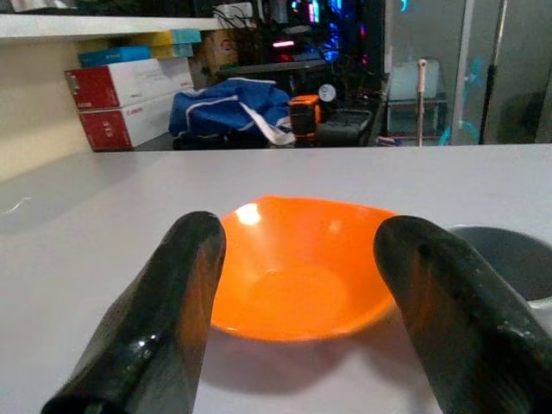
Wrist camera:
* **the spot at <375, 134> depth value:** 744 mm
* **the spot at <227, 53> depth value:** 1175 mm
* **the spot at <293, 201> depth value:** 353 mm
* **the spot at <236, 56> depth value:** 1232 mm
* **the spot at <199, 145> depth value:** 868 mm
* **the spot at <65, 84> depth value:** 869 mm
